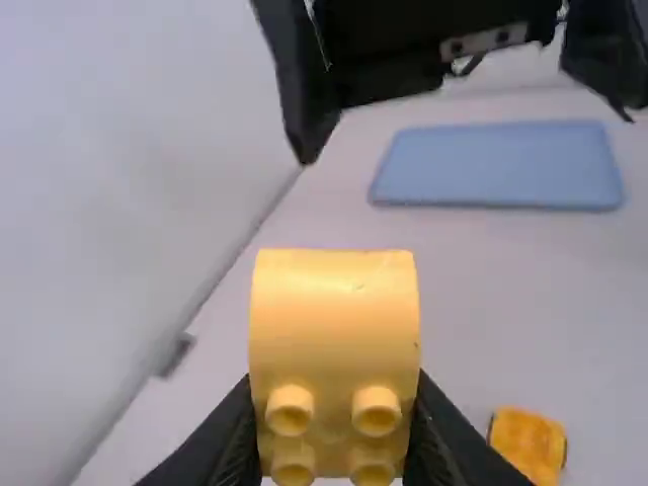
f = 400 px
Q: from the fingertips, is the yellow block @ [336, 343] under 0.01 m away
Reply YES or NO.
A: NO
